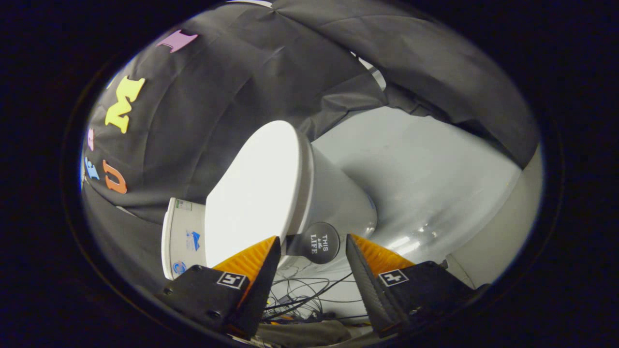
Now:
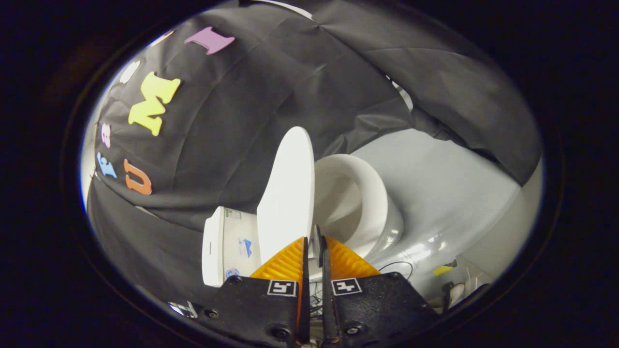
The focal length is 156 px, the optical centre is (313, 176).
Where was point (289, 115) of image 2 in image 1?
[248, 100]
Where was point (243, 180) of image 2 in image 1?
[208, 172]
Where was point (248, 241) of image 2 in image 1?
[196, 234]
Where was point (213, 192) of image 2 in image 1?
[180, 185]
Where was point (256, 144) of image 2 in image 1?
[216, 133]
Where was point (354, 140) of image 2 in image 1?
[322, 123]
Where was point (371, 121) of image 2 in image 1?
[338, 100]
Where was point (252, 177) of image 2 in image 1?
[216, 169]
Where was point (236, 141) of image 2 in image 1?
[197, 131]
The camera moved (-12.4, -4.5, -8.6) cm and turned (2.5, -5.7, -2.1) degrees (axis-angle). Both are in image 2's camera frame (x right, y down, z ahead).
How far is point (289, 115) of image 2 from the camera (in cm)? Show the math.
Match in image 1: (248, 100)
Lens distortion: too large to triangulate
Depth ≈ 80.2 cm
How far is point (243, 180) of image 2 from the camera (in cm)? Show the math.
Match in image 1: (208, 172)
Lens distortion: too large to triangulate
Depth ≈ 104.1 cm
